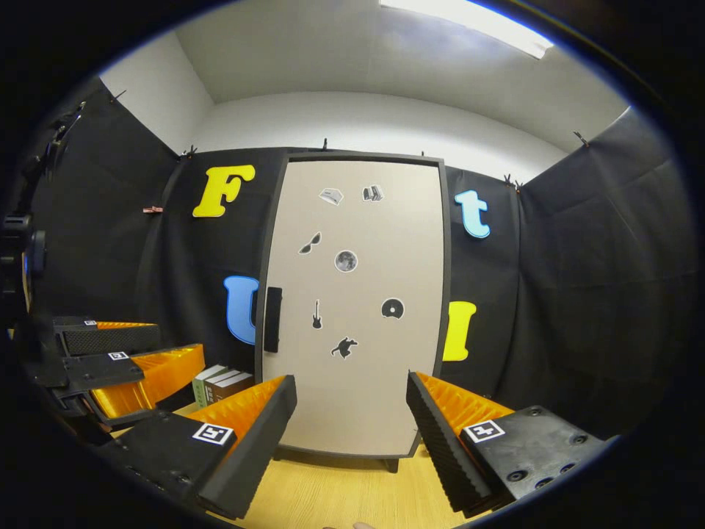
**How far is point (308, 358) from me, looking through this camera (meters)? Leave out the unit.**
0.440

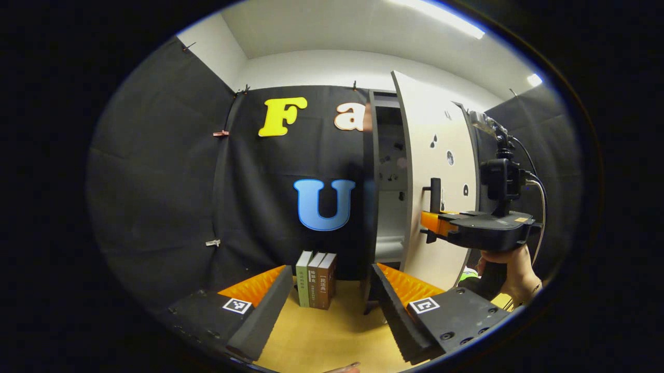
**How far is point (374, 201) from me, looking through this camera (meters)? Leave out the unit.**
0.501

